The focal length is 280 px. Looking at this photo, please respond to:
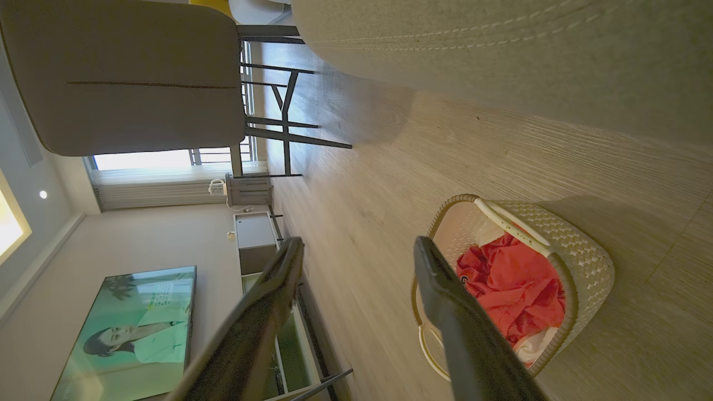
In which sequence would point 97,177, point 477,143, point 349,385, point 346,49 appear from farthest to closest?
point 97,177 → point 349,385 → point 477,143 → point 346,49

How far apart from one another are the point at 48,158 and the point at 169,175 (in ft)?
3.824

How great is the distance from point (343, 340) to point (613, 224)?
1.440 metres

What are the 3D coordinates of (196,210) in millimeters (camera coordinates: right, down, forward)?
(-2058, 164, 3540)

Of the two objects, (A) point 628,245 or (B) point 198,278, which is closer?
(A) point 628,245

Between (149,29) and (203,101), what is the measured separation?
21.8 centimetres

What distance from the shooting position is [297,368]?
6.022 feet

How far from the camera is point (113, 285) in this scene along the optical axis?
7.554ft

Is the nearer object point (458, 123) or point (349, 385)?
point (458, 123)

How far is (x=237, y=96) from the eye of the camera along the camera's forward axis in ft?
3.002

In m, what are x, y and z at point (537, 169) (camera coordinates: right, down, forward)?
(0.295, -0.046, 0.443)

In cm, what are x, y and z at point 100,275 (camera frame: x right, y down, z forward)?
(-236.5, 71.7, 247.1)

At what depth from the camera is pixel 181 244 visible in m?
2.956

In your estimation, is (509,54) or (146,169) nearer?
(509,54)

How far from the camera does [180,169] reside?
137.14 inches

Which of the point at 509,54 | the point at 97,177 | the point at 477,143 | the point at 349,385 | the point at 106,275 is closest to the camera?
the point at 509,54

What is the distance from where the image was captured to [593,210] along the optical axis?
375 mm

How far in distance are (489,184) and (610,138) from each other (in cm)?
20.4

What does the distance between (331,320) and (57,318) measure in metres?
2.233

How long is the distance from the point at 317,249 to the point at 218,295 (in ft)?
4.065

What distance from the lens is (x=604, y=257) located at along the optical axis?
342 millimetres

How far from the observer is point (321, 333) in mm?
1982

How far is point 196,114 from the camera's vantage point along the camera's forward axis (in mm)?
863
